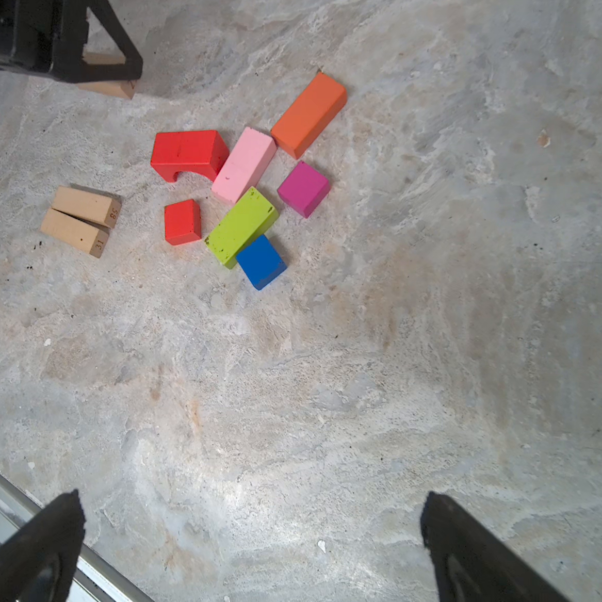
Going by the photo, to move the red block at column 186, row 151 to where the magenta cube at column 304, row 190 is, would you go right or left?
right
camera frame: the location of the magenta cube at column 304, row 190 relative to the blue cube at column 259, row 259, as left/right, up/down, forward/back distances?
3.6 centimeters to the right, 5.1 centimeters up, 0.3 centimeters back
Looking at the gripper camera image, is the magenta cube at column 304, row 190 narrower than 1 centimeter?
no
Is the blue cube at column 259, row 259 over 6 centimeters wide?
no
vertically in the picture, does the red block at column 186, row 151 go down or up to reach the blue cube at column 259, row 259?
down
